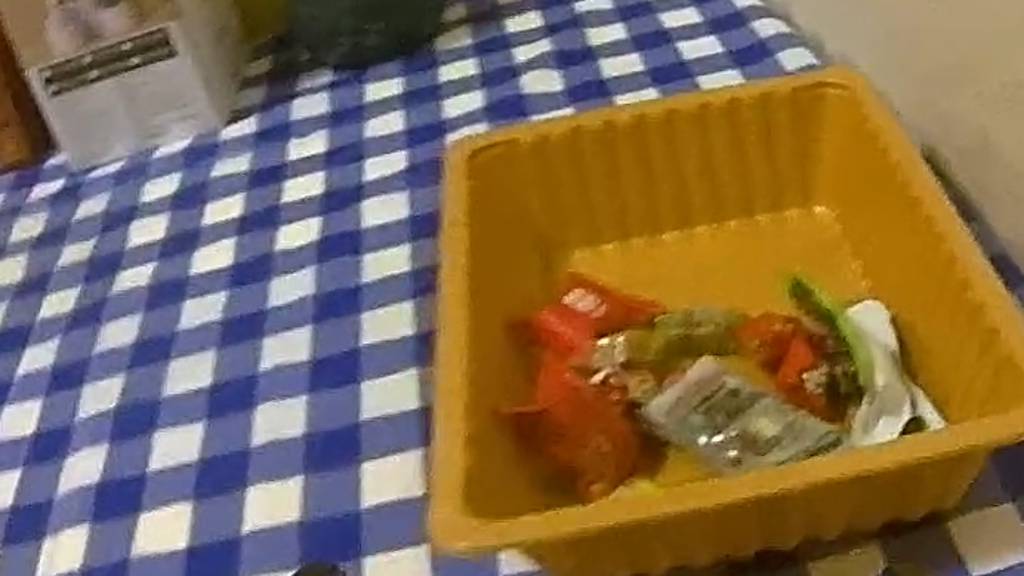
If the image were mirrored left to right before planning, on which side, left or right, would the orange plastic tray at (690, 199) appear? left
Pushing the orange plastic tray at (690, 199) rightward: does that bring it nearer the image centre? no
